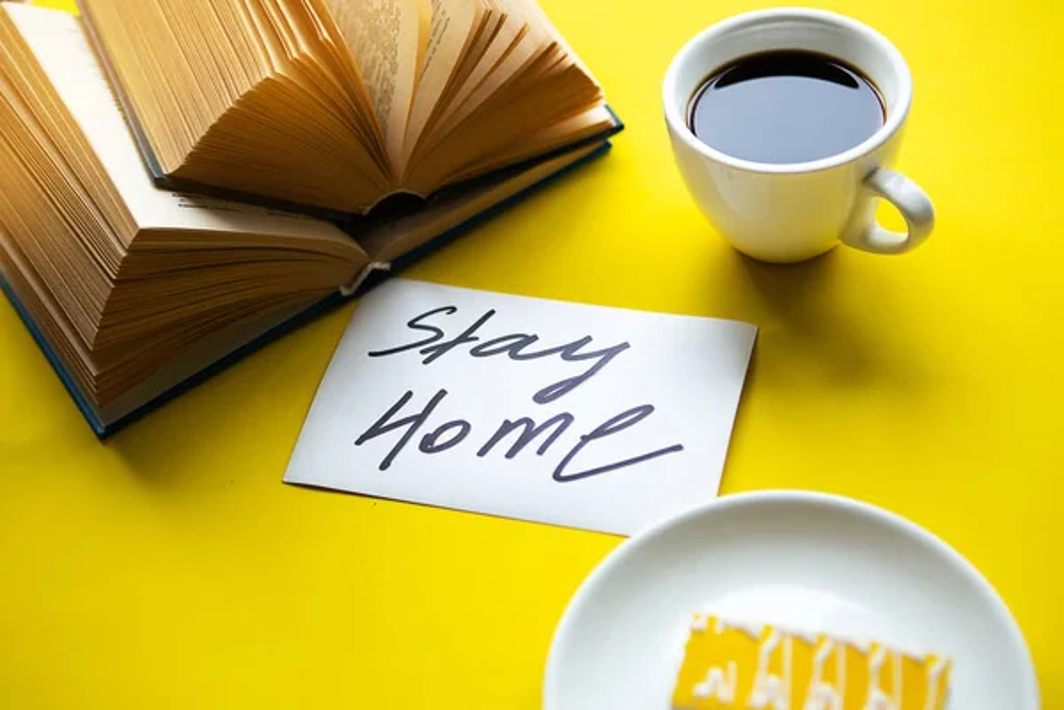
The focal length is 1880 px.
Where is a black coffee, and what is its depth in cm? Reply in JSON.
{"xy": [786, 109], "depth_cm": 66.6}
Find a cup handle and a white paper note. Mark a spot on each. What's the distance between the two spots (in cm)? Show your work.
Cup handle: pixel (905, 206), depth: about 62.6 cm
White paper note: pixel (525, 407), depth: about 66.6 cm
Gap across the image: about 14.4 cm
Depth gap = 66.6 - 62.6 = 4.0 cm
Distance = sqrt(gap across the image^2 + depth gap^2) = sqrt(14.4^2 + 4.0^2) = 14.9 cm
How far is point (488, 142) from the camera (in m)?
0.707
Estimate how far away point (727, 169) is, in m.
0.632
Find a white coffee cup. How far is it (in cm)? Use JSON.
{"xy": [811, 185], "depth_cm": 62.8}
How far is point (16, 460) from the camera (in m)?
0.687
